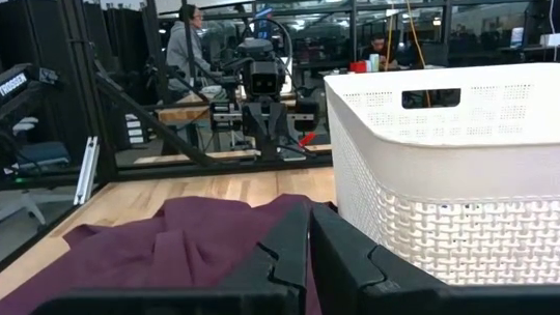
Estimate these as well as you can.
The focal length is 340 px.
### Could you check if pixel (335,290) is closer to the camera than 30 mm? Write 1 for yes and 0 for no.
0

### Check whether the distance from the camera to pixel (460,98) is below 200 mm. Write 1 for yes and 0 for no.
0

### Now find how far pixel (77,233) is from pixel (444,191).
Roughly 455 mm

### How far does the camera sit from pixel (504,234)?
Roughly 130 mm

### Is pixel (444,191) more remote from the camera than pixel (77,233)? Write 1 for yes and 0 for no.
0

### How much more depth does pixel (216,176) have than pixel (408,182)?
Roughly 603 mm

